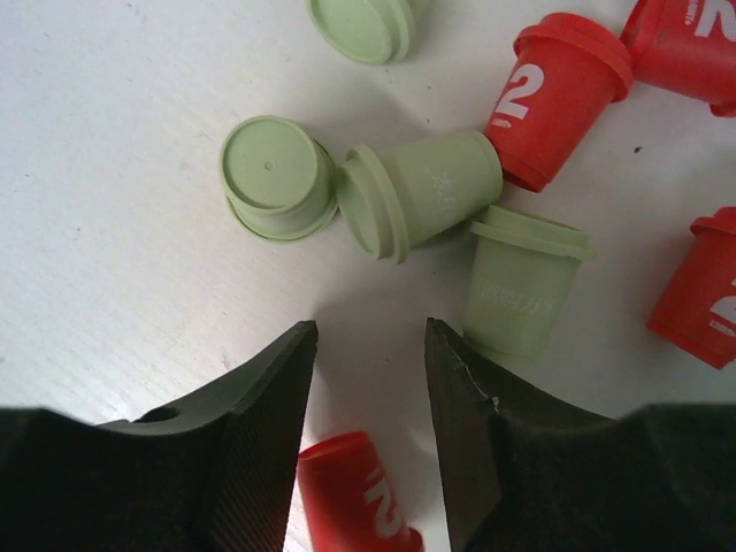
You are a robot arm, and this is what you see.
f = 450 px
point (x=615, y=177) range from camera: 15.2 cm
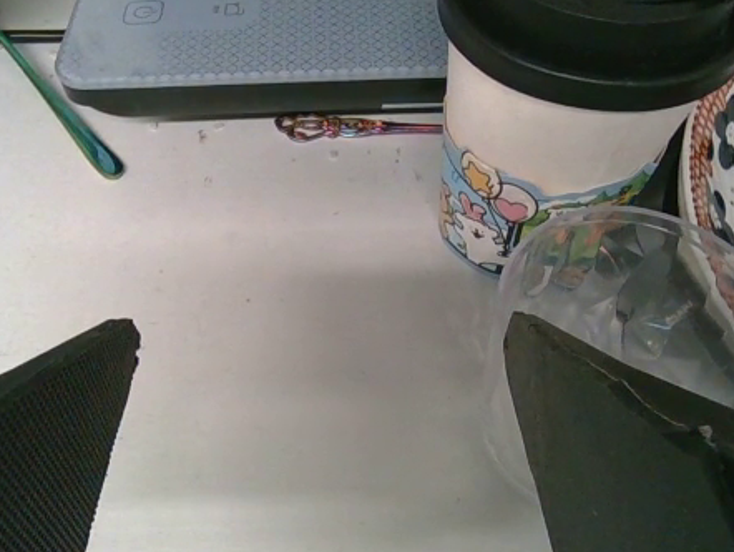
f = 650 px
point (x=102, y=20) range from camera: 27.9 cm
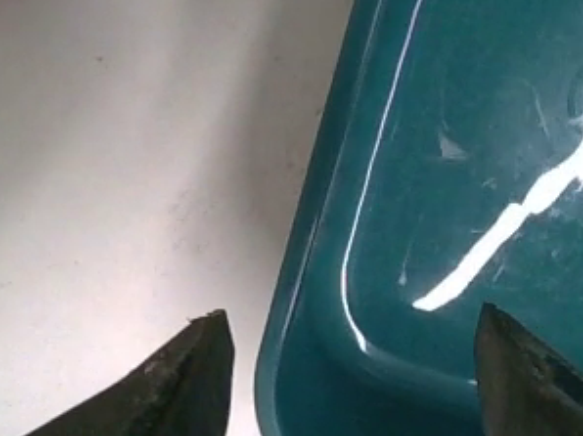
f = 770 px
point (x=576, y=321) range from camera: 24.4 cm
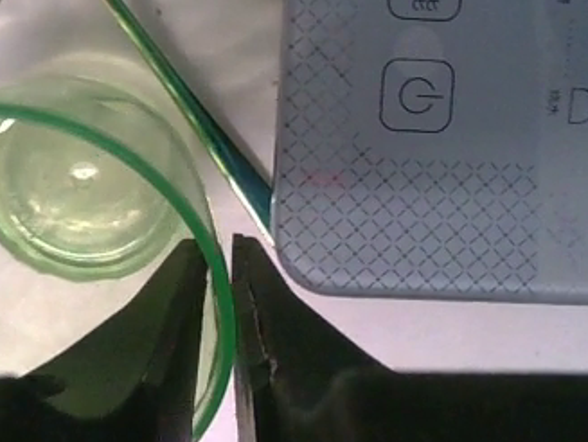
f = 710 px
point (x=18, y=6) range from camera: 19.6 cm
